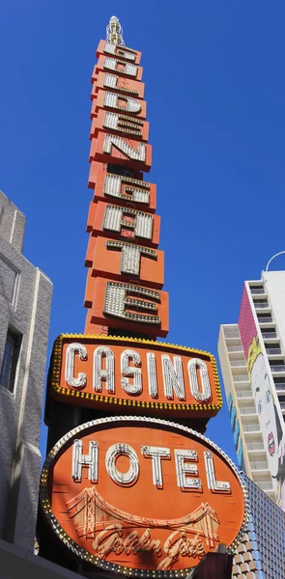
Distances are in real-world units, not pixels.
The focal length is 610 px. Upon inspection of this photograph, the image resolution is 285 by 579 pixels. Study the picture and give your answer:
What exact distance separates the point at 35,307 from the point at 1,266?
1380mm

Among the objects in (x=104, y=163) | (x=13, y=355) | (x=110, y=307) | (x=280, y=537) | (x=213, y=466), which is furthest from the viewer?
(x=280, y=537)

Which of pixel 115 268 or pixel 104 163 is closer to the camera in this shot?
pixel 115 268

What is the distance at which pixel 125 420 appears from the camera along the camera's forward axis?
17594 mm

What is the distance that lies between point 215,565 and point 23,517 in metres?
3.96

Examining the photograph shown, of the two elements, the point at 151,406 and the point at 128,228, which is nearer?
the point at 151,406

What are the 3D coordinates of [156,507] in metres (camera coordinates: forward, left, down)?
(16.20, -0.36, 5.81)

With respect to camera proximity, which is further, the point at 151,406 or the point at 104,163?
the point at 104,163

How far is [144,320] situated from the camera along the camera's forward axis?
74.2 ft

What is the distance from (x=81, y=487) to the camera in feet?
51.6

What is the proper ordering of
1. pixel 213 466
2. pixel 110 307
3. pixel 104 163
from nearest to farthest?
pixel 213 466 < pixel 110 307 < pixel 104 163

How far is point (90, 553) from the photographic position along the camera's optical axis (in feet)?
47.8

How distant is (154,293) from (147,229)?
3740 mm

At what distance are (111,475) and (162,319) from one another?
8135 millimetres

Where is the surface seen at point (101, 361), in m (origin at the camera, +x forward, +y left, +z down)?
(18.95, 1.27, 2.25)

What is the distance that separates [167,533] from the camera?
51.5 ft

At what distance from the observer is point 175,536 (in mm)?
15695

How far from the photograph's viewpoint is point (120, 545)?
15031 millimetres

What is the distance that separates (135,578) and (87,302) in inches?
435

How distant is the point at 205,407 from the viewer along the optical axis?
1909 centimetres

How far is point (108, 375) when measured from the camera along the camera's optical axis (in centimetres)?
1867

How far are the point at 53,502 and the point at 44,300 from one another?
499 cm

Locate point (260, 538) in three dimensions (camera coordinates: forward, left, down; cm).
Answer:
(4106, -797, 1688)
